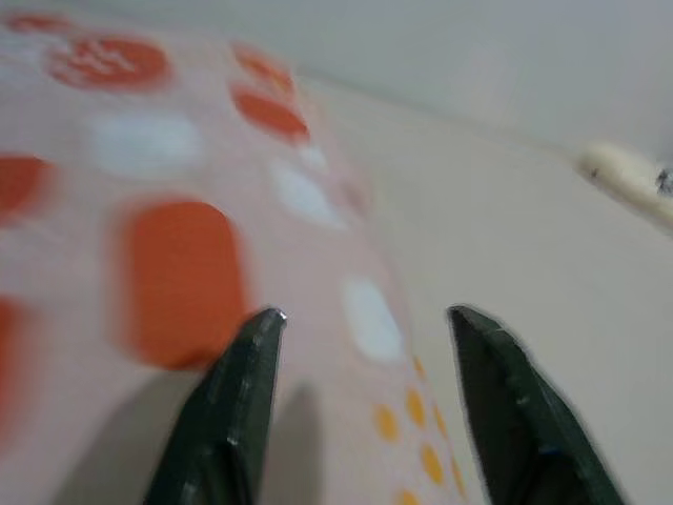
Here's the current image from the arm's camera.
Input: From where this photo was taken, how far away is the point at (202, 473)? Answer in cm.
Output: 7 centimeters
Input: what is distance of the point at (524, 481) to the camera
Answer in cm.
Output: 7 centimeters
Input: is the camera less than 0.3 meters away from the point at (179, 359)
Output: yes
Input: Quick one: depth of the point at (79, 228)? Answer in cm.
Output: 15 centimeters
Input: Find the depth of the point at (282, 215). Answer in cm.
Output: 21 centimeters
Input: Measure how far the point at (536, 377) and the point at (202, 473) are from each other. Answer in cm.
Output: 6 centimeters
